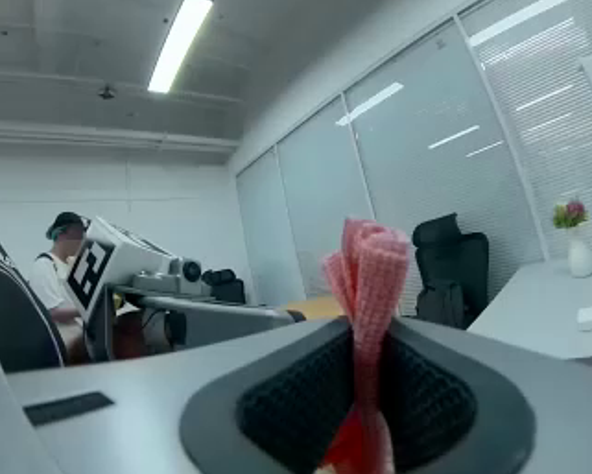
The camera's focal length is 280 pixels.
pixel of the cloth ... (369,292)
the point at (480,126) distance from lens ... 4.4 ft
